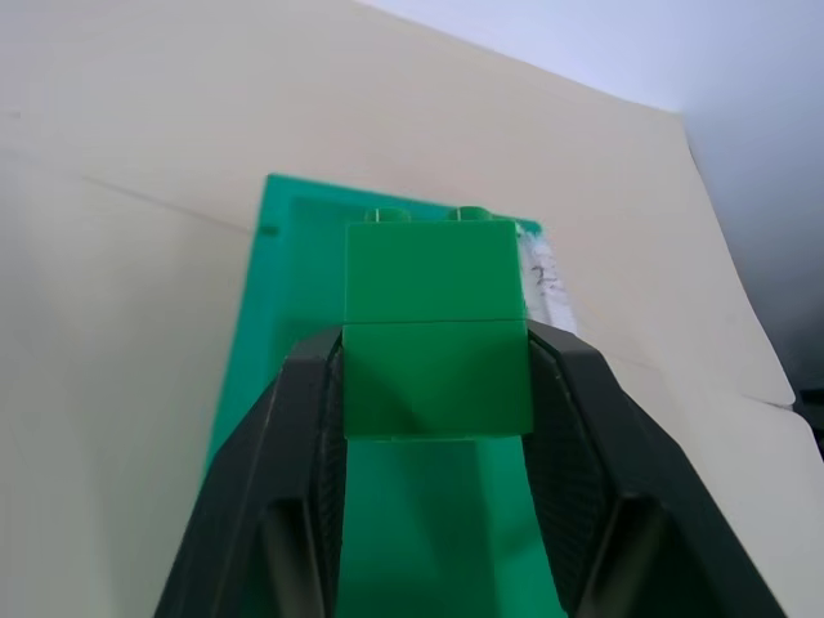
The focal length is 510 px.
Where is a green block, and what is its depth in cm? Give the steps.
Position in the image: (435, 264)
Edge pixels: (345, 273), (520, 269)
Size in the image = √((520 − 345)² + (273 − 269)²) = 175 px
True size ≈ 3.0 cm
Depth = focal length × true size ÷ size in the image = 510 × 3.0 ÷ 175 = 8.7 cm
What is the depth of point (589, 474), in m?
0.06
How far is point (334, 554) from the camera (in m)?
0.07
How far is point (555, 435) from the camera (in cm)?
7.1
